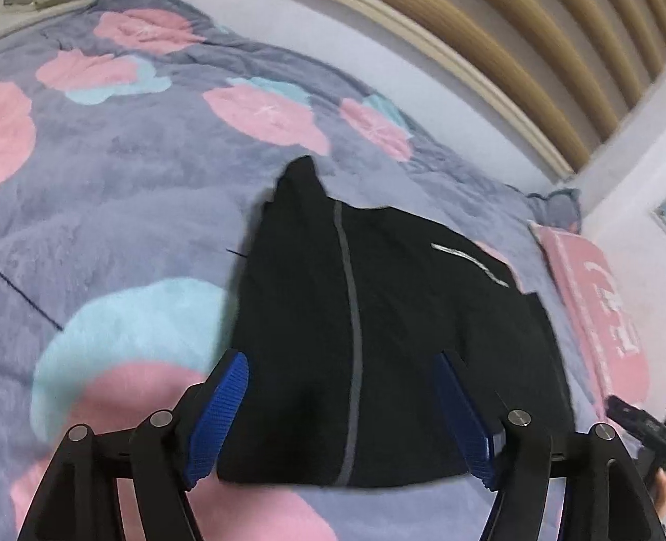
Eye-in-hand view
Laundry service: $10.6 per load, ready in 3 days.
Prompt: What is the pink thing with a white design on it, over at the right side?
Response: It looks like a pink pillow or cushion with a white design.

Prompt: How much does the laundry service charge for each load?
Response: The laundry service charges $10.6 per load.

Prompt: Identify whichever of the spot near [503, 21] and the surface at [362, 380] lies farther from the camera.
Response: spot near [503, 21]

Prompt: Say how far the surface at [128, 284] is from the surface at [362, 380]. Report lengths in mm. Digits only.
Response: 185

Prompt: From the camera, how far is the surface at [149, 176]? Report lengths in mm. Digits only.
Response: 275

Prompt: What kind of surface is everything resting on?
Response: A bed with a patterned cover

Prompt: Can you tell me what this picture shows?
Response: A black garment with a grey stripe lies spread out on a patterned bed cover, with black and blue gripper fingers reaching in from the bottom.

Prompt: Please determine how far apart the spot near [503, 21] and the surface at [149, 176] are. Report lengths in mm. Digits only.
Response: 908

